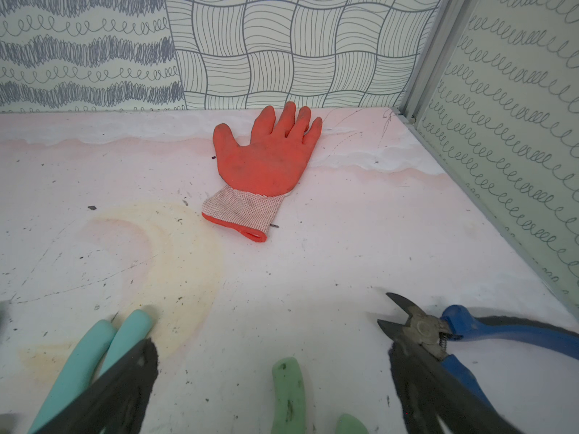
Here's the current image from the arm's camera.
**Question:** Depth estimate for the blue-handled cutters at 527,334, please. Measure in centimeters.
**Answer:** 17.8 centimeters

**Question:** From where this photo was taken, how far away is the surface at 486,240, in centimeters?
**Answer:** 25.0 centimeters

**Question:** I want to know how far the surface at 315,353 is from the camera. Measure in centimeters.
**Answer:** 16.7 centimeters

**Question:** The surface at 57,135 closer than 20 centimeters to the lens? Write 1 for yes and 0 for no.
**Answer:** 0

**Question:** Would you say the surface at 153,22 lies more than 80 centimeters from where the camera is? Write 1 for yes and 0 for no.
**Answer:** 0

